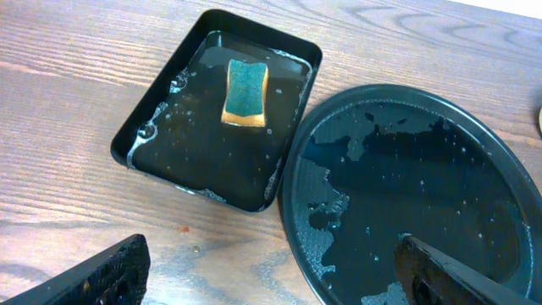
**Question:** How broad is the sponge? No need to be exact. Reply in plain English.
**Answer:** To fit around the sponge, the fingers should spread 5cm.

